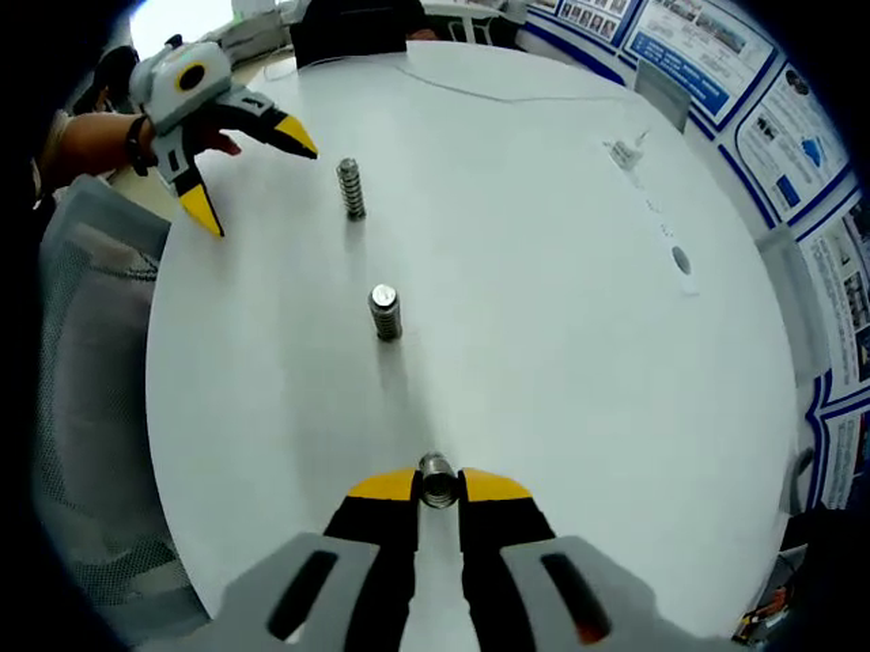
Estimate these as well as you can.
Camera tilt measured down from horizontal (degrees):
70
